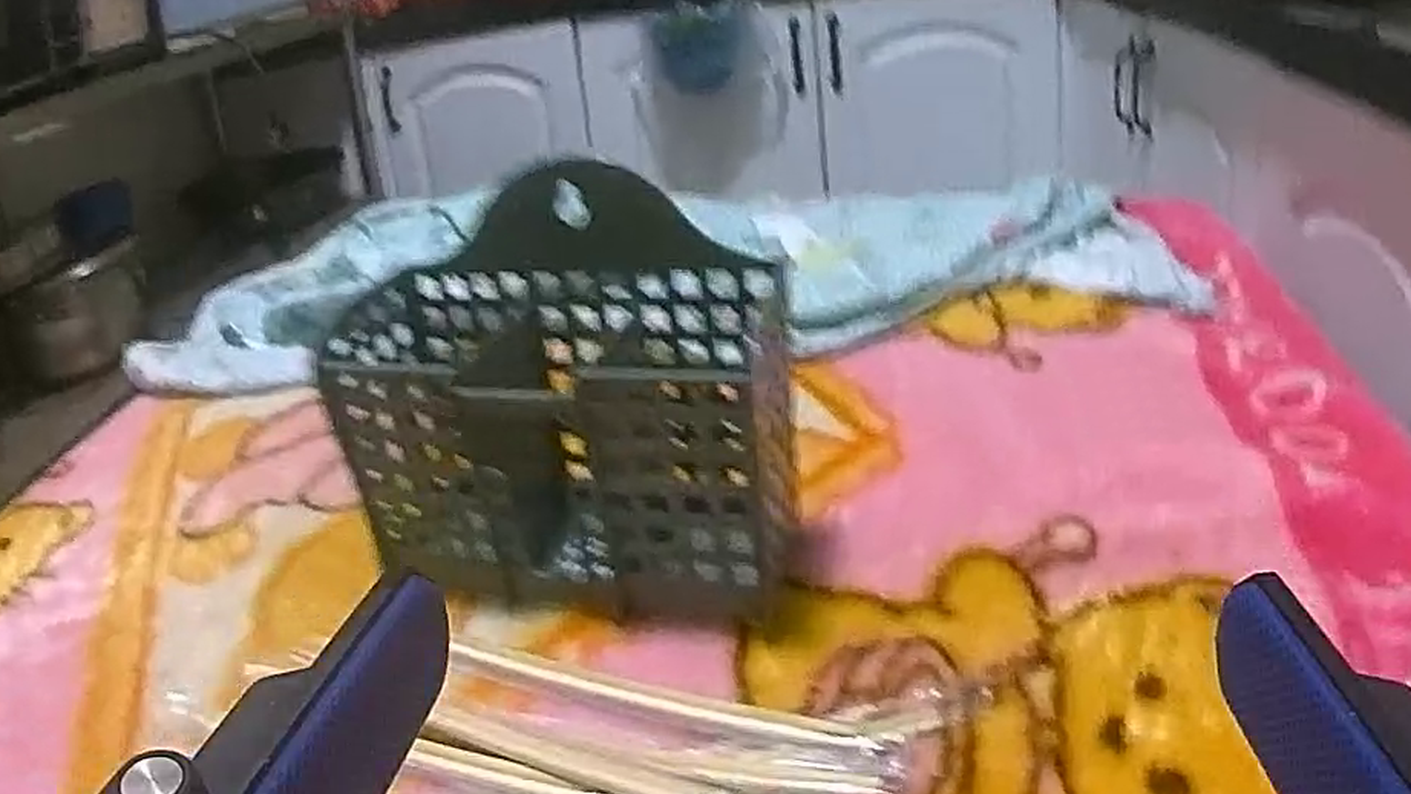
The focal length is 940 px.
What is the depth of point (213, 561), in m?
0.375
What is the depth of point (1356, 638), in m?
0.295
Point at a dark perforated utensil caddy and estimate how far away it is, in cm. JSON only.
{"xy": [555, 410], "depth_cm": 30.7}
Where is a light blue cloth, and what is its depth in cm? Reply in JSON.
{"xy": [870, 264], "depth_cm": 60.3}
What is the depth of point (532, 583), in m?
0.346
